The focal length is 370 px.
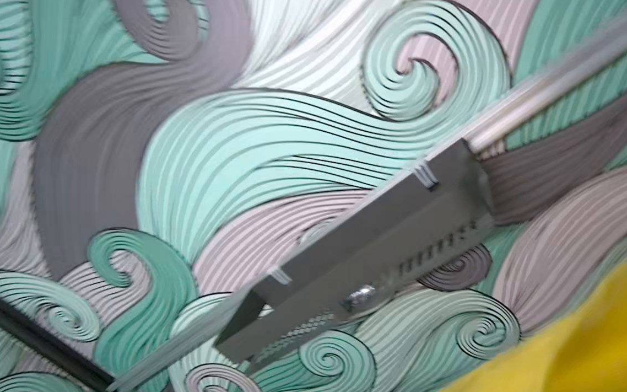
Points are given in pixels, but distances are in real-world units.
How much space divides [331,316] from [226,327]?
19.9cm

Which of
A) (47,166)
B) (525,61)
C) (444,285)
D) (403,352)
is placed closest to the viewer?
(525,61)

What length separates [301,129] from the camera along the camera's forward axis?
528 mm

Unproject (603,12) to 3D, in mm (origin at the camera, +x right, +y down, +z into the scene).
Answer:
(306, -187, 343)

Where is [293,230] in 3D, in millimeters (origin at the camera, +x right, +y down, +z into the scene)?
(-23, 51, 605)

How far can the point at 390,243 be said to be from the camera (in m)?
0.370

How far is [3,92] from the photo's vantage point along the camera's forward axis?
2.162ft

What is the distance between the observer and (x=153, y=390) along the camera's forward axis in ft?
3.000

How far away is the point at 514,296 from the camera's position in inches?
20.77

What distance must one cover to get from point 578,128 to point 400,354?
0.468 meters

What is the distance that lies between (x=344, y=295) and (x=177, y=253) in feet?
1.256

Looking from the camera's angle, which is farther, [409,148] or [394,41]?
[409,148]

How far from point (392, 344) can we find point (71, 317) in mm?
629

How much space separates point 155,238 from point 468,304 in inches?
20.80

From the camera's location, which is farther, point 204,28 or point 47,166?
point 47,166

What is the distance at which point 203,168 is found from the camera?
60.9 centimetres

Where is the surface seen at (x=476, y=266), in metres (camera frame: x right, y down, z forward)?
(0.251, 0.102, 0.530)

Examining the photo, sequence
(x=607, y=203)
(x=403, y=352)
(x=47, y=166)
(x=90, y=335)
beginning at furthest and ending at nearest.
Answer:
(x=90, y=335)
(x=47, y=166)
(x=403, y=352)
(x=607, y=203)

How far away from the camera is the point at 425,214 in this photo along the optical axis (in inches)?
13.51

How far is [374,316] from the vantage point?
63.8 cm

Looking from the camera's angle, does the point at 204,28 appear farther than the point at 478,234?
Yes

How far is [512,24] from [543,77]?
6.5 centimetres

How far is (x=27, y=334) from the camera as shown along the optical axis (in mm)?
885
